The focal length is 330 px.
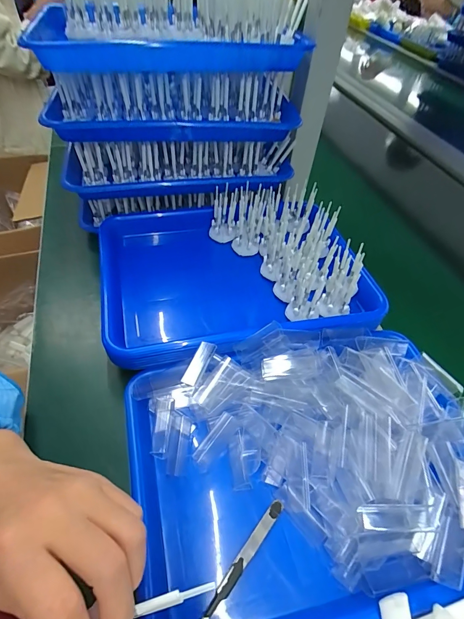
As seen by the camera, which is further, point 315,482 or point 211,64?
point 211,64

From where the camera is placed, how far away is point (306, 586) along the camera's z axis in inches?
9.76

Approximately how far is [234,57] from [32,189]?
97.1cm

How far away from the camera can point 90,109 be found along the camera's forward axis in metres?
0.489

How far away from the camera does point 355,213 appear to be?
1.208 m

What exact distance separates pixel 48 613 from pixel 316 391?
251mm

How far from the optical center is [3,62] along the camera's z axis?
1092 millimetres

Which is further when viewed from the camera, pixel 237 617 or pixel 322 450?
pixel 322 450

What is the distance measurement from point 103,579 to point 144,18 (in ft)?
2.302

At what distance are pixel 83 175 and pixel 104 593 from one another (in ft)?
1.595

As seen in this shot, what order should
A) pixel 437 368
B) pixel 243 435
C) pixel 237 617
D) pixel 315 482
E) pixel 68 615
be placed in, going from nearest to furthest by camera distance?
pixel 68 615 < pixel 237 617 < pixel 315 482 < pixel 243 435 < pixel 437 368

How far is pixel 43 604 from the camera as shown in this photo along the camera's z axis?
13.2 cm

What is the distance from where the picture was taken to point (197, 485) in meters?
0.292

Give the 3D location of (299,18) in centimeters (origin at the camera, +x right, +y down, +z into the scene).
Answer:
(8.1, -35.3, 46.2)

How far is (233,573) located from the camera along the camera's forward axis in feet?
0.784

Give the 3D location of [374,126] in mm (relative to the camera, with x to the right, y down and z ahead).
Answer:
(649, -814, 1670)

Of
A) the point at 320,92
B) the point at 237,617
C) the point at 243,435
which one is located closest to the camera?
the point at 237,617

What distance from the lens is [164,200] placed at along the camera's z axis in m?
0.558

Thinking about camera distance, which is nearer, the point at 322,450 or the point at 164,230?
the point at 322,450

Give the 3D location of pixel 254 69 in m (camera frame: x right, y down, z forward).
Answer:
(0.026, -0.287, 0.447)

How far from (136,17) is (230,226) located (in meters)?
0.310

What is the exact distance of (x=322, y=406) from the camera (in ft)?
1.012

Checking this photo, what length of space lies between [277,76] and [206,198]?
18.5 cm
